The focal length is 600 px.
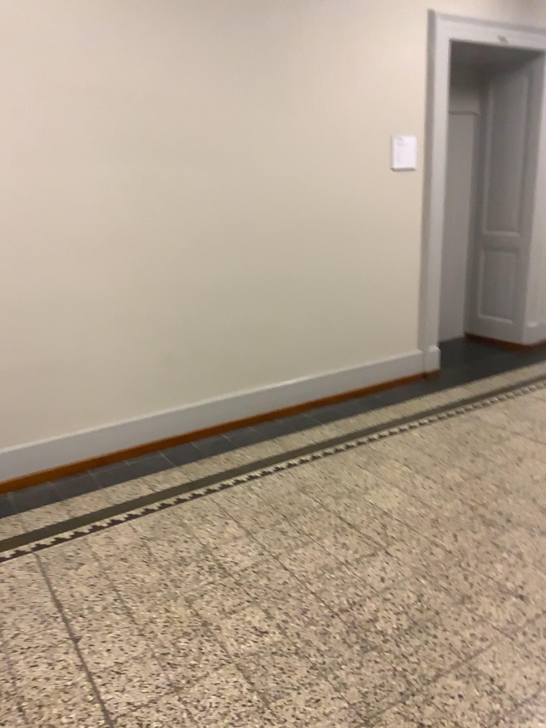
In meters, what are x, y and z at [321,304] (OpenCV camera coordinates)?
(0.33, -0.34, 4.02)

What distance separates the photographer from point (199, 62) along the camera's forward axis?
3.22 meters

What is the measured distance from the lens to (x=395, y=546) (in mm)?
2488

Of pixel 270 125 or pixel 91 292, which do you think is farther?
pixel 270 125

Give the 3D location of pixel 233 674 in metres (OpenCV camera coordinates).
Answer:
(-0.12, 0.98, 1.87)

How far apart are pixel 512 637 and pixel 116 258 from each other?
97.8 inches

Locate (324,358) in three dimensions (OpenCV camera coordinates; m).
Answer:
(0.36, 0.02, 4.13)

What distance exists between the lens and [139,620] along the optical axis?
2111 millimetres

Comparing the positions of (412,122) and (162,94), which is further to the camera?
(412,122)

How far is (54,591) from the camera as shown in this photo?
2287 millimetres

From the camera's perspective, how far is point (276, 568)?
7.78ft

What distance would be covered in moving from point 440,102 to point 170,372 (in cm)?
265

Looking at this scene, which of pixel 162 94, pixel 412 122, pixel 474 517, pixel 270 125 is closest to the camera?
pixel 474 517

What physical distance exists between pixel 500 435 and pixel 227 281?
5.98 ft

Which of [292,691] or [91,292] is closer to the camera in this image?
[292,691]

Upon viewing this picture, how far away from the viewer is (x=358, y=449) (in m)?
3.40

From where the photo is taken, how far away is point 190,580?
7.60ft

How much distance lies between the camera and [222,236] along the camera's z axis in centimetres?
352

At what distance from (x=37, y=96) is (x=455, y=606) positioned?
2.81 m

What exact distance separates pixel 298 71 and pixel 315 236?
3.18ft

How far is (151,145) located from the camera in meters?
3.18

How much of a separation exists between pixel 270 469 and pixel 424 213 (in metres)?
2.24

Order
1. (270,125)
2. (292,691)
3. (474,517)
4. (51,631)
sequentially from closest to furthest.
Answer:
(292,691), (51,631), (474,517), (270,125)
